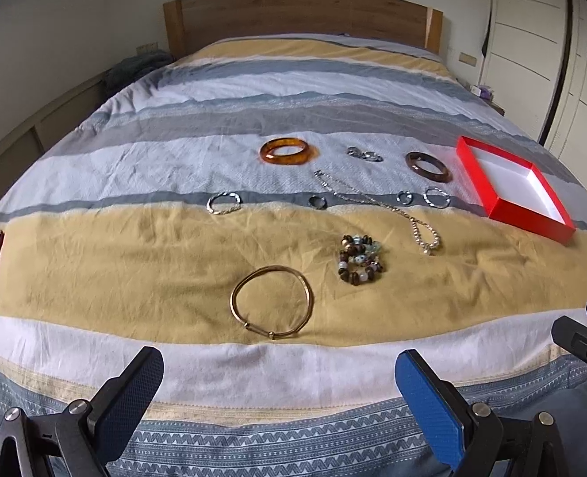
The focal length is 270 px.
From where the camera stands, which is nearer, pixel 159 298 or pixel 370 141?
pixel 159 298

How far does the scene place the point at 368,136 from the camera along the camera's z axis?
45.7cm

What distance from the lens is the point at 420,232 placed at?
0.290 meters

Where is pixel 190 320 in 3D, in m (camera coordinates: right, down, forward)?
(-0.088, 0.068, 0.213)

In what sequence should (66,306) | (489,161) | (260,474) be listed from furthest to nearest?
(489,161)
(66,306)
(260,474)

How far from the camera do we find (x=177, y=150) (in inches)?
16.50

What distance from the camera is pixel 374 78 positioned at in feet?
2.884

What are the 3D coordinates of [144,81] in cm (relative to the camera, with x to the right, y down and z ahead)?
(-59.9, -67.9, 87.3)

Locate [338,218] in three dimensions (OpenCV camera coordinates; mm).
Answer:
(51, -23, 308)

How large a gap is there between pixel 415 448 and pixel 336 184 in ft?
0.997

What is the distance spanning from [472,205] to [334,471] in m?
0.380

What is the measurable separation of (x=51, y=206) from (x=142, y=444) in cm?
39.4

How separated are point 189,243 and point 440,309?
25.3 cm

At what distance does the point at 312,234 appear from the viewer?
27.6 cm

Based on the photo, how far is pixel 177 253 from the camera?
257 millimetres

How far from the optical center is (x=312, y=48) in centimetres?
119.2

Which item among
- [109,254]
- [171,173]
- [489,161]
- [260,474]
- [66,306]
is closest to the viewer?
[260,474]

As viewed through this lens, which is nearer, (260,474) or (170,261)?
(260,474)

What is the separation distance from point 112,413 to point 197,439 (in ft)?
0.375

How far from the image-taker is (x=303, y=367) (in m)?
0.191

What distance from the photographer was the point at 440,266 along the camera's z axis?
25.3cm

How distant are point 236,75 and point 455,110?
2.502ft

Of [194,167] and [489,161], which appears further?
[489,161]
